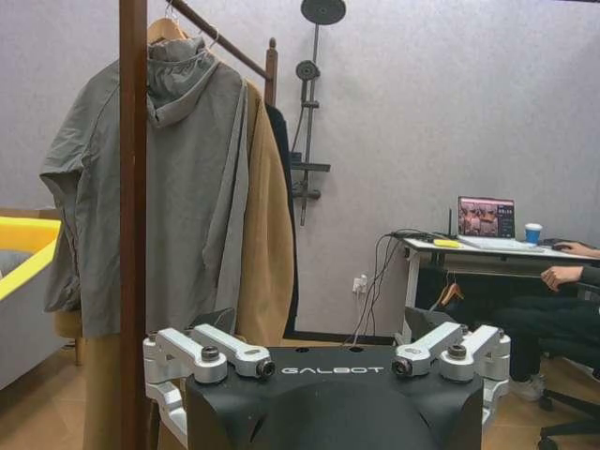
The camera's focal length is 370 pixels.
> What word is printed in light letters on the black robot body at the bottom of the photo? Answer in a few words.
GALBOT
> Which is the closer of the two, point 550,195 or the garment near 279,178?
The garment near 279,178
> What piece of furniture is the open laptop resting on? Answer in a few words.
On a desk
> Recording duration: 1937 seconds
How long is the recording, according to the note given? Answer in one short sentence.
The recording is 1937 seconds long.
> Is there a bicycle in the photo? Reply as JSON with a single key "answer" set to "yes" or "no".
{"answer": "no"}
